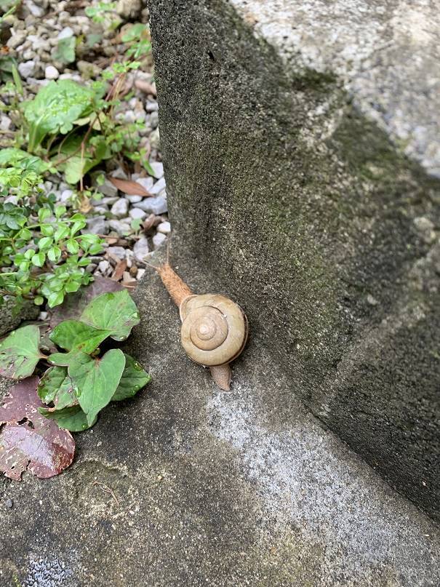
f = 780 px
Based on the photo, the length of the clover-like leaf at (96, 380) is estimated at 37 mm.
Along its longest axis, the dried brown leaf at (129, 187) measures 31 mm.
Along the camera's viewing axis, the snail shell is 394 mm out.
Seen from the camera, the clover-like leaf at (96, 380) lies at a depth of 383 mm.
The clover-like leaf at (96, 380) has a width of 26 mm.
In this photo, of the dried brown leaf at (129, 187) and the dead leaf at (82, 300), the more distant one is the dried brown leaf.
